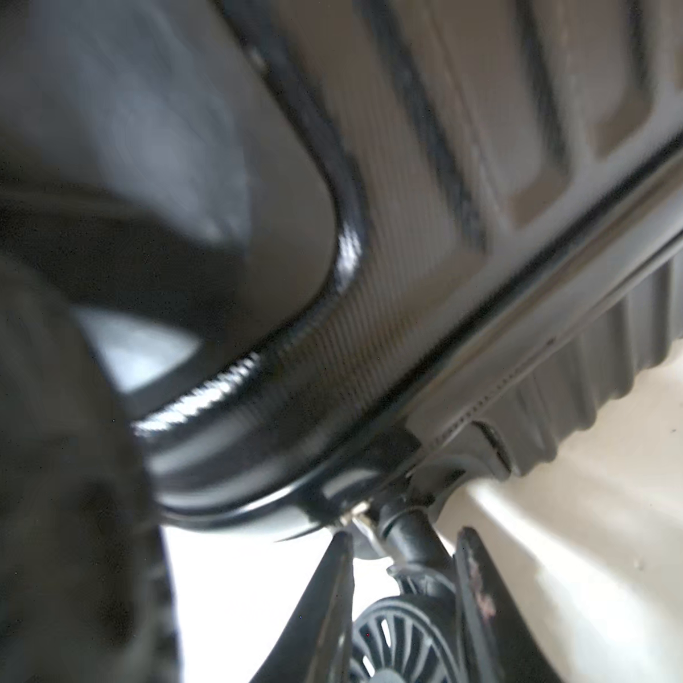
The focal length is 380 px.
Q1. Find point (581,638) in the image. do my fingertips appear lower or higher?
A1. higher

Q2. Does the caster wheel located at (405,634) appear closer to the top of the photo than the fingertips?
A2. no

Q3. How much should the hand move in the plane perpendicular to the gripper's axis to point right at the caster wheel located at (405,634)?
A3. 0.004 m right, then 0.026 m down

